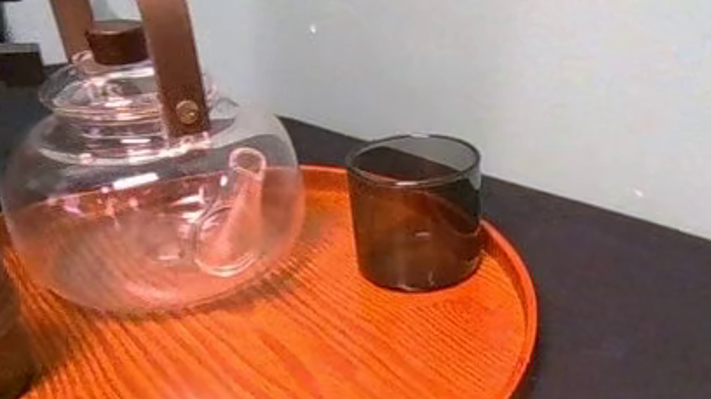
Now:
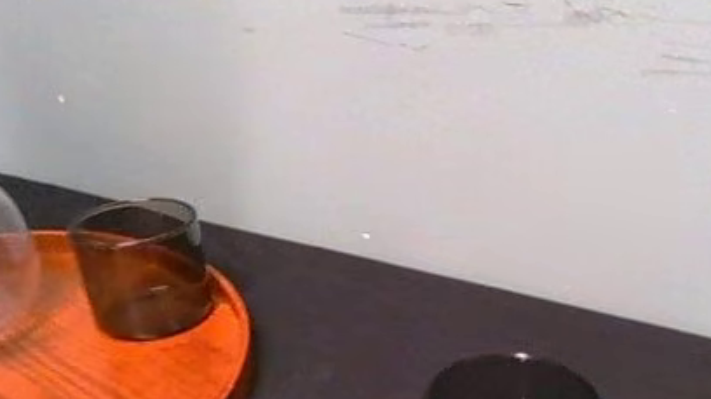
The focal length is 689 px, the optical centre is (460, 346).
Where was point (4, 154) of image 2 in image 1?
[252, 86]
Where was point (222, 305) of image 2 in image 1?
[491, 260]
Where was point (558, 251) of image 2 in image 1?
out of view
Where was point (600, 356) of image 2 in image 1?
out of view
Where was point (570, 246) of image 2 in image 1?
out of view
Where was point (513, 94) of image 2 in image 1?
out of view
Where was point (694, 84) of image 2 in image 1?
out of view
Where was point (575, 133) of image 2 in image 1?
out of view
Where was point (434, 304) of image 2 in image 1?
out of view
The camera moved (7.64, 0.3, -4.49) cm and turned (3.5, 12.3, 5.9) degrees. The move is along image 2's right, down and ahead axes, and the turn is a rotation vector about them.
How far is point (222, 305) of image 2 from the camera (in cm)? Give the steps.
Same point in image 1: (491, 260)
Lens distortion: small
Corrected for the turn = (491, 260) rotated by (-3.5, -12.3, -5.9) degrees = (335, 307)
Shift in x = 335 − 222 = 113 px
Pixels from centre = 335 − 460 = -125 px
Depth = (focal length × move right − pixels from centre × move ahead) / shift = (689 × 7.64 − (-125) × (-4.49)) / 113 = (5263.96 − 561.25) / 113 = 4702.71 / 113 = 41.6 cm
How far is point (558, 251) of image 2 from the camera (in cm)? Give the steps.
Same point in image 1: out of view, so can't triangulate
Estimated depth ≈ 43.9 cm
